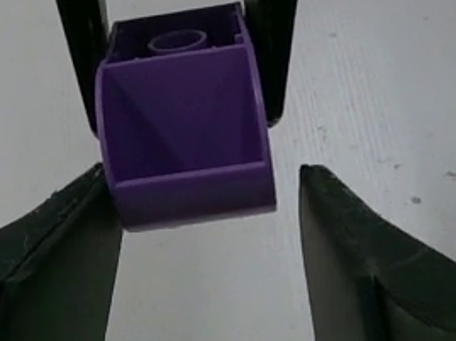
Q1. Does the purple lego at [185, 122] measure less than 6.5cm from side to side?
A1. Yes

Q2. Tell me how far into the scene the purple lego at [185, 122] sits, measured from the camera. Use centimeters. Just the number.
A2. 14.1

